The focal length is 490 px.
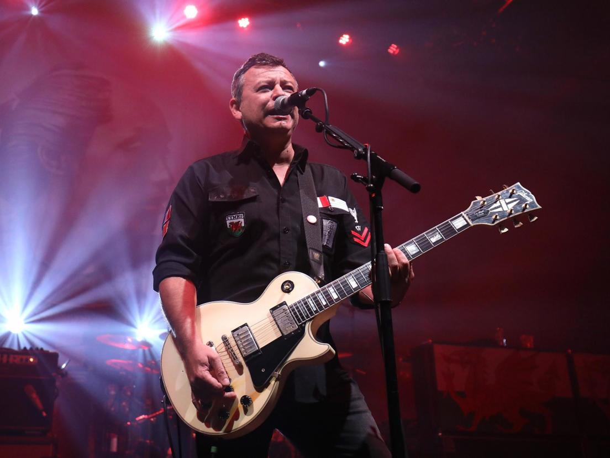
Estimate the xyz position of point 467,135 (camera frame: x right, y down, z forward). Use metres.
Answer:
(2.46, -1.41, 7.49)

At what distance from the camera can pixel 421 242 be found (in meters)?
2.41

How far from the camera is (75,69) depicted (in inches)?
260

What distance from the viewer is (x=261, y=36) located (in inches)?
297

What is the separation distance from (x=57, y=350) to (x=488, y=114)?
765cm

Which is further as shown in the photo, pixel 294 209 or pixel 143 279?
pixel 143 279

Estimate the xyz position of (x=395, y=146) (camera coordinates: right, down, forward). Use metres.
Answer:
(1.48, -1.36, 8.11)

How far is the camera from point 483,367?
5493mm

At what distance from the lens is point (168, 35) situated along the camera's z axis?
23.5ft

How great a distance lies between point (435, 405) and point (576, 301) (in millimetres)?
3777

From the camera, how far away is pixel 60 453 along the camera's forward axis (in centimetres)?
709

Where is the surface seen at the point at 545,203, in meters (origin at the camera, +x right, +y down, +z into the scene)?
(3.62, -0.39, 7.52)

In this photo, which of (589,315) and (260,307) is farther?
(589,315)

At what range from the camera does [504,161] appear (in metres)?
7.41

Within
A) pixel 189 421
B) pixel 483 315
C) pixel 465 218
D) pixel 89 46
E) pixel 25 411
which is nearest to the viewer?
pixel 189 421

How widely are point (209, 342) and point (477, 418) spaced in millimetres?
4091

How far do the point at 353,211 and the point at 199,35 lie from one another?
5.72 metres

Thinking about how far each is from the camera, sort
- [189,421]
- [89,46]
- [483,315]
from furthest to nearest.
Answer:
1. [483,315]
2. [89,46]
3. [189,421]

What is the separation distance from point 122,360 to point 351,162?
4.77m

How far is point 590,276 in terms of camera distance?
7.58 meters

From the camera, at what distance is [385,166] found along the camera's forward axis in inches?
77.3

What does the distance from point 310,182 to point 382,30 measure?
554 cm

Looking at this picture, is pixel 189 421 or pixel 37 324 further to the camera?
pixel 37 324
